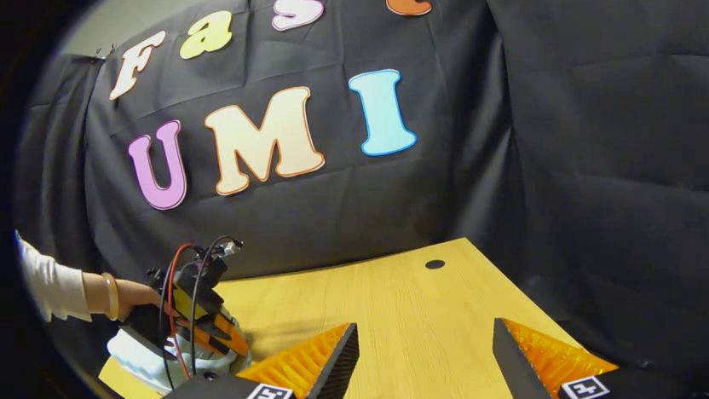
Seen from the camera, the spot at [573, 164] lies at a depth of 60.4 centimetres.
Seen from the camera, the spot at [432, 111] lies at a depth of 81.1 centimetres.
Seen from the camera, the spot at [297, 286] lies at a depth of 77.9 centimetres.
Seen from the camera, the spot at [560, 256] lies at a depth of 70.7 centimetres.
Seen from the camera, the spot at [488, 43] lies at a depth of 79.0 centimetres.
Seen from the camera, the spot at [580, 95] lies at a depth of 51.6 centimetres.
